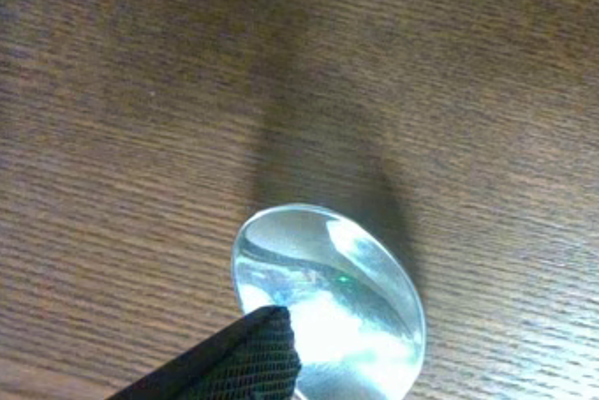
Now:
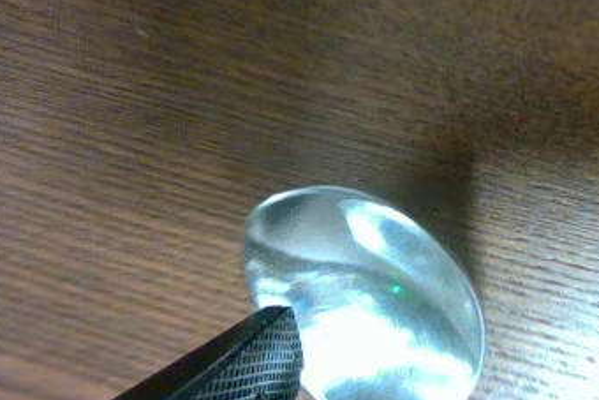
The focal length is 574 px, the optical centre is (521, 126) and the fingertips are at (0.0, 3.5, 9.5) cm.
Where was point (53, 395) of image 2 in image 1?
[64, 398]
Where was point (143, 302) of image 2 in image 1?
[146, 313]
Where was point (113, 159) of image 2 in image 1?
[125, 194]
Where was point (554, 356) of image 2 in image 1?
[484, 345]
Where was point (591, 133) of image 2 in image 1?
[504, 162]
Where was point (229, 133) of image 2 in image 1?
[220, 170]
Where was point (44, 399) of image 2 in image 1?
out of view
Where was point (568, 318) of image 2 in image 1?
[494, 311]
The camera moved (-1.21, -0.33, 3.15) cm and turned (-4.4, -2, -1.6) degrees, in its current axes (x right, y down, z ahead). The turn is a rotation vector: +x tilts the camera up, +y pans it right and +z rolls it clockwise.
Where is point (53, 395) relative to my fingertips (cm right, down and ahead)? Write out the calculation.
Same point in image 1: (64, 398)
Lens distortion: small
Corrected for the turn = (64, 398) rotated by (4.4, 2, 1.6) degrees = (103, 328)
Parallax in y = 328 - 395 = -67 px
Pixels from centre = 328 - 126 = 202 px
Depth = (focal length × move down - pixels from centre × move ahead) / parallax = (574 × (-0.33) - 202 × 3.15) / (-67) = (-189.42 - 636.3) / (-67) = -825.72 / (-67) = 12.3 cm
Right of the camera ≈ -10.2 cm
Down from the camera ≈ 5.8 cm
From the fingertips = (right, down, depth) - fingertips = (-10.2, 5.8, 12.3) - (0.0, 3.5, 9.5) = (-10.2, 2.3, 2.8) cm
If I closed now, would that point be between the fingertips? no
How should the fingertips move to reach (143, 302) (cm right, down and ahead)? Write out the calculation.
Same point in image 1: (146, 313)
Lens distortion: small
Corrected for the turn = (146, 313) rotated by (4.4, 2, 1.6) degrees = (177, 252)
Parallax in y = 252 - 302 = -50 px
Pixels from centre = 252 - 126 = 126 px
Depth = (focal length × move down - pixels from centre × move ahead) / parallax = (574 × (-0.33) - 126 × 3.15) / (-50) = (-189.42 - 396.9) / (-50) = -586.32 / (-50) = 11.7 cm
Right of the camera = (x - centre x) × depth / focal length = (143 - 521) × 11.7 / 574 = -7.7 cm
Down from the camera = (y - centre y) × depth / focal length = (302 - 126) × 11.7 / 574 = 3.6 cm
From the fingertips = (right, down, depth) - fingertips = (-7.7, 3.6, 11.7) - (0.0, 3.5, 9.5) = (-7.7, 0.1, 2.2) cm
If I closed now, would that point be between the fingertips? no
